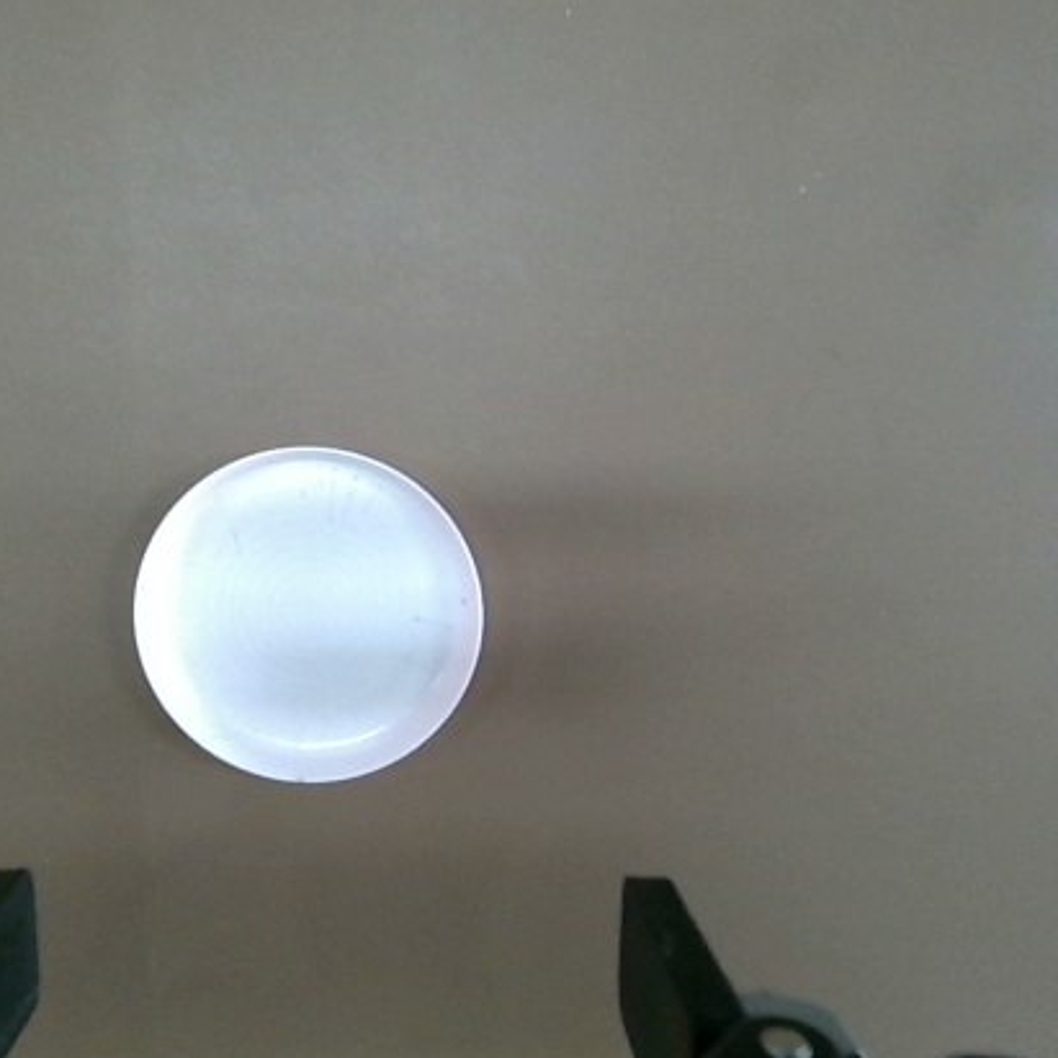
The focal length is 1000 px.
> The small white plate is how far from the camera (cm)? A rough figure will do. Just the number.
54
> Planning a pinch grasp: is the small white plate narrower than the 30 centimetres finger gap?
yep
